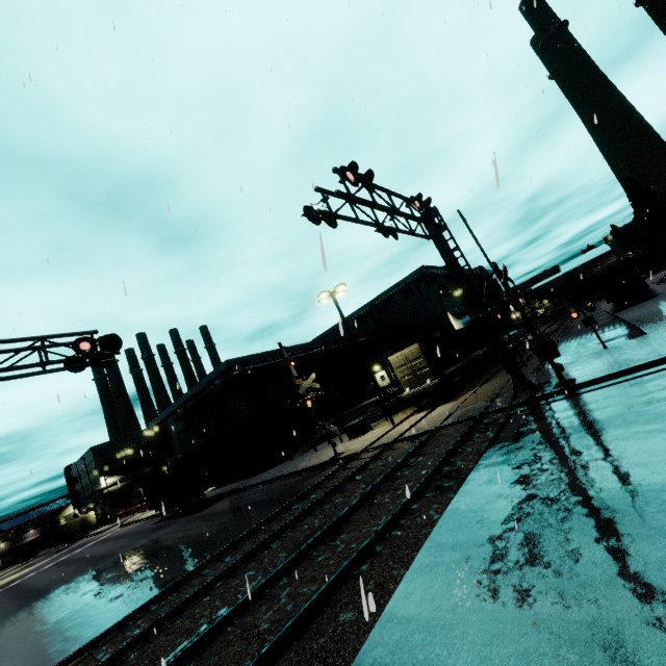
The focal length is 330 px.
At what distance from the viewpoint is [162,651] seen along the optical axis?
22.2 feet

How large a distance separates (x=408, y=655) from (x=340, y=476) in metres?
10.9

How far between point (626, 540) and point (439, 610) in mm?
2581

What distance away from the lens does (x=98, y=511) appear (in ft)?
224

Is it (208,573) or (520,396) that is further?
(520,396)

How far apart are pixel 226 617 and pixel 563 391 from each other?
38.9 feet

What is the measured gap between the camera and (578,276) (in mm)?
73188

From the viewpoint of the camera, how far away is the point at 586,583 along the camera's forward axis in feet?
12.8

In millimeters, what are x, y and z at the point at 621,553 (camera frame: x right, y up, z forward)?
(3560, -2713, 4105)

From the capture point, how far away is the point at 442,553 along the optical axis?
5.80 meters

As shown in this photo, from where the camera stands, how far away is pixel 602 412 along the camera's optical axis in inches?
343

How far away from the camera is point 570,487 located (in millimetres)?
5996

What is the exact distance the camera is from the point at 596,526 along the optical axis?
475cm

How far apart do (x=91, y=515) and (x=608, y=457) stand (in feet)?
277

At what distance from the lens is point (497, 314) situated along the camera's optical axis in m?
13.2

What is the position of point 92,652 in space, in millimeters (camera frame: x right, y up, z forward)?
(-5725, -7605, 7914)

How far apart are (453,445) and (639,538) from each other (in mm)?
6432

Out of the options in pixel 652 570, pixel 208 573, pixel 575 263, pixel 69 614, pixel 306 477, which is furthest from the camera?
pixel 575 263

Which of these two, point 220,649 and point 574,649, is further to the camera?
point 220,649

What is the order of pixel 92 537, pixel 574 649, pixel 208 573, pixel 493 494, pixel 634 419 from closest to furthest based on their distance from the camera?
1. pixel 574 649
2. pixel 493 494
3. pixel 634 419
4. pixel 208 573
5. pixel 92 537

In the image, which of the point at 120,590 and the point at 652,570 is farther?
the point at 120,590

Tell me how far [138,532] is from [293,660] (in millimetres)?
33249

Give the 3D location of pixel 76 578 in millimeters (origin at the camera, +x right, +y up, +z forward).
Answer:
(-16068, -15351, 20859)
